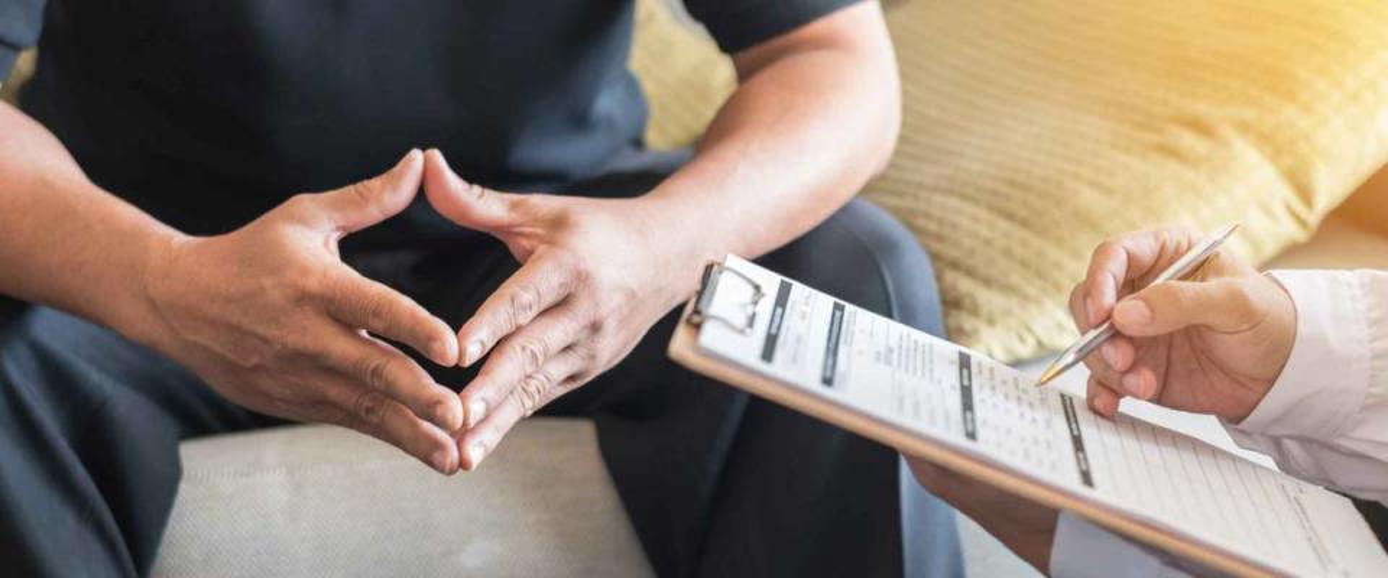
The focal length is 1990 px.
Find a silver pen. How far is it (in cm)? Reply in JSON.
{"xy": [1108, 325], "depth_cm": 100.3}
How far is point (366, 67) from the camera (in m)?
1.199
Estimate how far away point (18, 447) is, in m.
1.066
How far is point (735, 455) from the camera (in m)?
1.209
